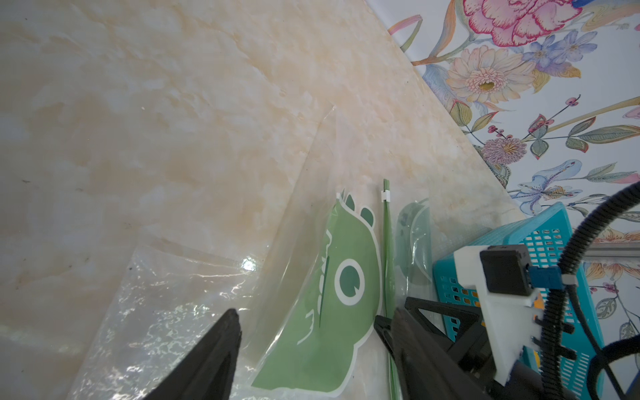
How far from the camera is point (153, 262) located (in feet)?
0.50

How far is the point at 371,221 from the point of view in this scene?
0.28m

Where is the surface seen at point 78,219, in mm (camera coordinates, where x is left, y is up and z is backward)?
(146, -14, -137)

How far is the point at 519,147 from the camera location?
1.643ft

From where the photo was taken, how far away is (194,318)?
0.526ft

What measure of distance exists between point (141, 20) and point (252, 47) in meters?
0.09

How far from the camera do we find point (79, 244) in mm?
135

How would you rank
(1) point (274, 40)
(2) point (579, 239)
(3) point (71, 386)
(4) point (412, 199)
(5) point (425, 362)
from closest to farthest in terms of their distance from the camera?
1. (5) point (425, 362)
2. (3) point (71, 386)
3. (2) point (579, 239)
4. (1) point (274, 40)
5. (4) point (412, 199)

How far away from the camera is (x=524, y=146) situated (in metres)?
0.49

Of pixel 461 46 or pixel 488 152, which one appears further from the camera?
pixel 488 152

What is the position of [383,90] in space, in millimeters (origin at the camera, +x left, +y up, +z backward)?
(-101, 148, -339)

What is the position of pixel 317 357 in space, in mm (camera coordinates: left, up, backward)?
(0, -137, -202)

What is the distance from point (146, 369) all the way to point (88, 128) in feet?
0.49

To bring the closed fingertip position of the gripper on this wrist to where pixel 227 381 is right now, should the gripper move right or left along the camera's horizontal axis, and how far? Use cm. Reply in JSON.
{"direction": "left", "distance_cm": 3.3}

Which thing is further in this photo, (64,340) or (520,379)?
(520,379)

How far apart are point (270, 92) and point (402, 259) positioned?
0.25 meters

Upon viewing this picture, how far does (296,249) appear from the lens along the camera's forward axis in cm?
21.4

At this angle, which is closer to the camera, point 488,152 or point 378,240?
point 378,240

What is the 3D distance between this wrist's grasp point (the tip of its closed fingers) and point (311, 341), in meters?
0.13

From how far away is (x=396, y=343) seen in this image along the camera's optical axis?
9.1 cm

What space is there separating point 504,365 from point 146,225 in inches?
10.43

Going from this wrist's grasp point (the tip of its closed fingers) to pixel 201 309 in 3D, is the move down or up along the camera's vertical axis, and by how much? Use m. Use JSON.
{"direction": "down", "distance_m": 0.028}

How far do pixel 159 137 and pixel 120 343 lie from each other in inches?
5.09

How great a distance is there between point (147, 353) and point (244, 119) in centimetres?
17.8

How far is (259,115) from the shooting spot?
217mm

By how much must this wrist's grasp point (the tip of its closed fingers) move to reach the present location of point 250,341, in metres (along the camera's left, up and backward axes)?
(0.053, -0.059, -0.083)

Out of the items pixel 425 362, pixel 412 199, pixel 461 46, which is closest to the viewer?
pixel 425 362
